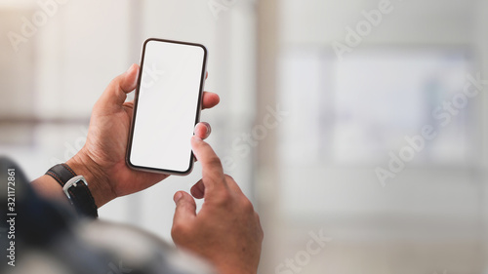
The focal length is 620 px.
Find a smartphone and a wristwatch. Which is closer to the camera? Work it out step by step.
Smartphone: pixel (167, 106), depth ≈ 69.6 cm
Wristwatch: pixel (74, 189), depth ≈ 58.6 cm
Comparison: 58.6 < 69.6
Closer to the camera: wristwatch
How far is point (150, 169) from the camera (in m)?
0.68
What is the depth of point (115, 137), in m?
0.69
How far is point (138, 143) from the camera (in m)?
0.68
